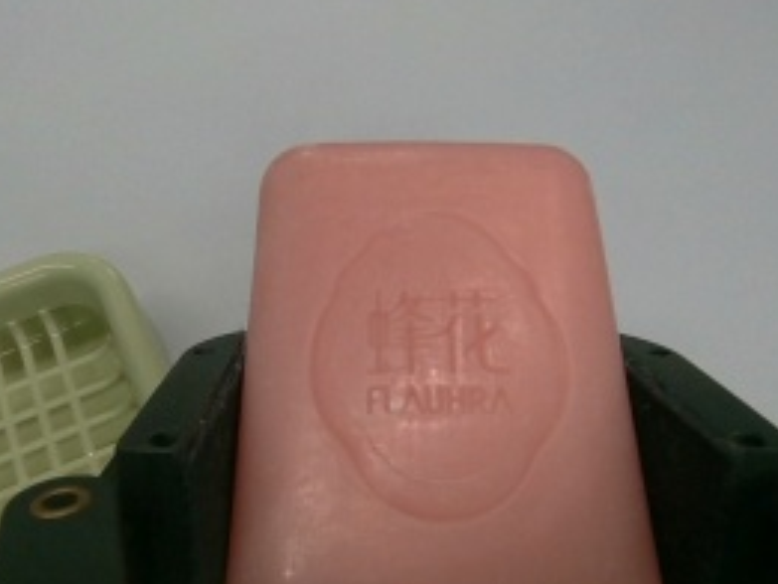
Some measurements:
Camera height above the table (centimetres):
17.5
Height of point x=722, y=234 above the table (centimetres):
0.0
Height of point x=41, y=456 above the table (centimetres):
1.5
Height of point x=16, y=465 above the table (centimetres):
1.6
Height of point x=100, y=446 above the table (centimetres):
1.6
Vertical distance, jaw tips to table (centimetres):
7.4
